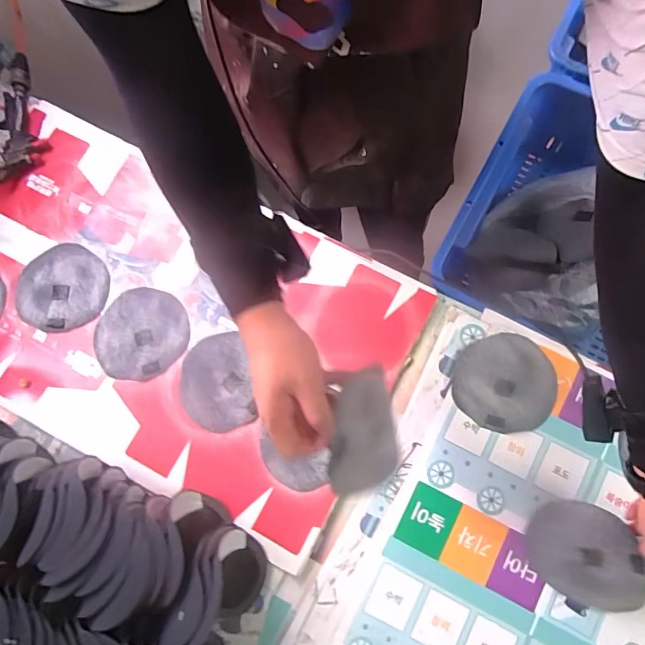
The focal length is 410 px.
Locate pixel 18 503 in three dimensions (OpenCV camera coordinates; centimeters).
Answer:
(-40.8, 24.8, 60.7)

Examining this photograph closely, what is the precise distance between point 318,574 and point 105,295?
55.7cm

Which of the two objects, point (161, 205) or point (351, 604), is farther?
point (161, 205)

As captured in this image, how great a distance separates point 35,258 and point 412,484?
751 mm

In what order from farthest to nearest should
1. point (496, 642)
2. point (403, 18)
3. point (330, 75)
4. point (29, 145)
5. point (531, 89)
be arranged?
1. point (29, 145)
2. point (531, 89)
3. point (496, 642)
4. point (330, 75)
5. point (403, 18)

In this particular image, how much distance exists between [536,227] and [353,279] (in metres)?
0.376

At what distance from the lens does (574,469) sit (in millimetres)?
556

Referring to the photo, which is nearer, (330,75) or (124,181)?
(330,75)

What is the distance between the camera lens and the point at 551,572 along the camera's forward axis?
0.532 meters

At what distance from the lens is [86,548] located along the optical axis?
54.2 cm

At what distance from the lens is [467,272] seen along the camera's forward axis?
0.814m

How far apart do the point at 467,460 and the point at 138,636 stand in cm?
49.6

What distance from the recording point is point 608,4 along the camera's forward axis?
25.5cm

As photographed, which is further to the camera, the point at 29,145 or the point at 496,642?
the point at 29,145

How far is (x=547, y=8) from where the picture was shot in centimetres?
81.3

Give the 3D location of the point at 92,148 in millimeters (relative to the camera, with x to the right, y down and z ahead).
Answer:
(-408, -312, 815)

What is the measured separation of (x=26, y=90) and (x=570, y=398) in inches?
42.94

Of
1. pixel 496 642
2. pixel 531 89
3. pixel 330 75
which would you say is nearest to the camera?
pixel 330 75

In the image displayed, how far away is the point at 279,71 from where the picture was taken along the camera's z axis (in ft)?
1.561

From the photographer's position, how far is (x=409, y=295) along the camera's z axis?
651 mm

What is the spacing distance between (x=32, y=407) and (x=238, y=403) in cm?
33.1

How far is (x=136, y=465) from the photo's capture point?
653 millimetres

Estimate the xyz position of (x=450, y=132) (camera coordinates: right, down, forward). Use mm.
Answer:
(197, -285, 617)
